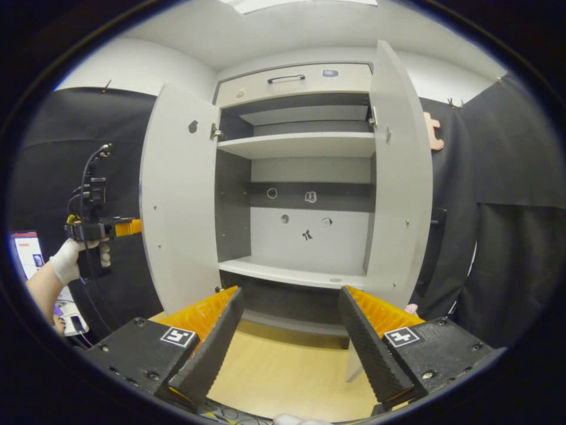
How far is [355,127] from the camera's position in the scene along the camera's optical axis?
0.632m

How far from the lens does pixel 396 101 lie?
0.613 feet

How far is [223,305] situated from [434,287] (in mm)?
1264

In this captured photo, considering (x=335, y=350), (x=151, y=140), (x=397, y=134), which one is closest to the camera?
(x=397, y=134)

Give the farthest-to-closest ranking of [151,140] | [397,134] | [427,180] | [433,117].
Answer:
[433,117] → [151,140] → [397,134] → [427,180]

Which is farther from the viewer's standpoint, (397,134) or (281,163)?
(281,163)

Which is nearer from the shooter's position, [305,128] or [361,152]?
[361,152]

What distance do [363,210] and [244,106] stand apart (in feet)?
1.991

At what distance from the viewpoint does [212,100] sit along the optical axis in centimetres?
51.1

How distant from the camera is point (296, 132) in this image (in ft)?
2.332

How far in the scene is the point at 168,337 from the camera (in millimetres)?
58

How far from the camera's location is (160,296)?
0.356 m

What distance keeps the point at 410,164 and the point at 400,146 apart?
0.052m

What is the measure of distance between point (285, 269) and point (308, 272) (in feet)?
0.274

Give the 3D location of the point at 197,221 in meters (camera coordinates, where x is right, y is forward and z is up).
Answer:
(-0.246, 0.502, -0.028)

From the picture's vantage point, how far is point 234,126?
61.4 centimetres

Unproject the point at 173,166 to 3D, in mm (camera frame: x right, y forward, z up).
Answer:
(-269, 395, 128)

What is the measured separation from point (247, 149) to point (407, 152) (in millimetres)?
499

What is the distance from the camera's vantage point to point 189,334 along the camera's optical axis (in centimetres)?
6.6

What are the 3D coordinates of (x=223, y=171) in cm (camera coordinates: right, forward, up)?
(-20.1, 60.6, 15.8)

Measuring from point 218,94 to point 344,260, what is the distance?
876 millimetres

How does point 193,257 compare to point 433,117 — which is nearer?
point 193,257

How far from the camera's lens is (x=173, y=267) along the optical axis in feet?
1.345
